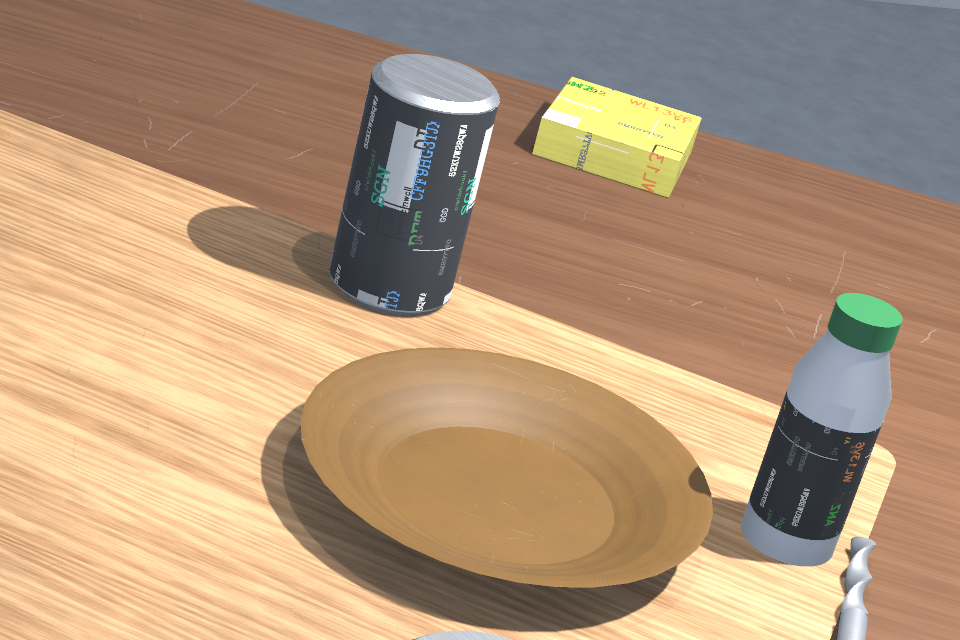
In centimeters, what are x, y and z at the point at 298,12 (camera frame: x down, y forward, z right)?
(-61.7, 403.0, -36.4)

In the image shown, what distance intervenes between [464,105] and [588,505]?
21.2 centimetres

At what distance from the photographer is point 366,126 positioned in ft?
3.31

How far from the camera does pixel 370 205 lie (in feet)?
3.34

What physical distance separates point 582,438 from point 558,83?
3.10 m

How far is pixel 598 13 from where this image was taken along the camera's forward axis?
4.45m

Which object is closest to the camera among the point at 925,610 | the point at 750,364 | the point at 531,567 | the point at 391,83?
the point at 531,567

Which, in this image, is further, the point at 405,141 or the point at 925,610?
the point at 405,141

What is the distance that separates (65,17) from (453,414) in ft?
1.61

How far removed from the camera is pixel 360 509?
33.08 inches

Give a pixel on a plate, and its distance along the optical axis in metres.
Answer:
(506, 467), 0.929 metres

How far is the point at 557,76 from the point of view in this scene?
13.274ft

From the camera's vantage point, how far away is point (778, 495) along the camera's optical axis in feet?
2.98

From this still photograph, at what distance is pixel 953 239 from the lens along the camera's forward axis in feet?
4.30

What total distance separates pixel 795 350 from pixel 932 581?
0.690 ft

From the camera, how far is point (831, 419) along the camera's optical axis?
884mm

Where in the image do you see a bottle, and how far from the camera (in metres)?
[824,435], 0.888 metres

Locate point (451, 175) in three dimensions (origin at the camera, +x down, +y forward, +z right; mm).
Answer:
(-72, 1006, -14)

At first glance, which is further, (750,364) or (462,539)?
(750,364)
